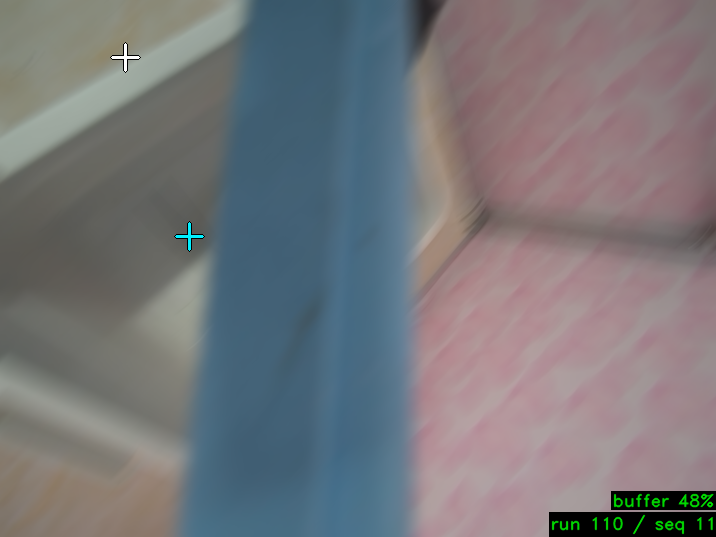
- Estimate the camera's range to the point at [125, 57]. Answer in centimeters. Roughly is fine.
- Roughly 29cm
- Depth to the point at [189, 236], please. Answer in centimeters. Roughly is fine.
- Roughly 34cm
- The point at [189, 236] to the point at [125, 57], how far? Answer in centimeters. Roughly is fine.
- Roughly 16cm
